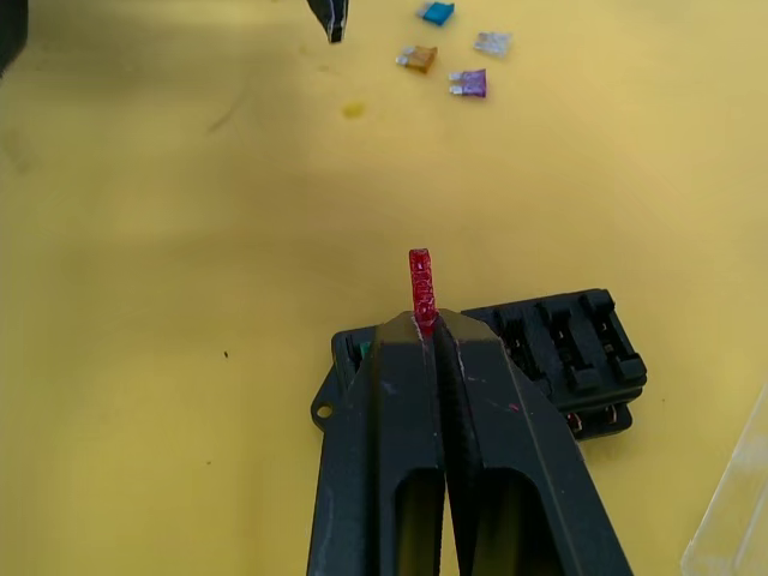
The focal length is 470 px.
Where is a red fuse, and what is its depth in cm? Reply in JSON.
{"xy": [425, 312], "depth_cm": 9.3}
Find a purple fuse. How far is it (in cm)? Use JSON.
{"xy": [468, 83], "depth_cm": 24.0}
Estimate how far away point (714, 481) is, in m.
0.153
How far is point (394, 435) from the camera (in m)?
0.061
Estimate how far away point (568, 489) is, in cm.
5.9
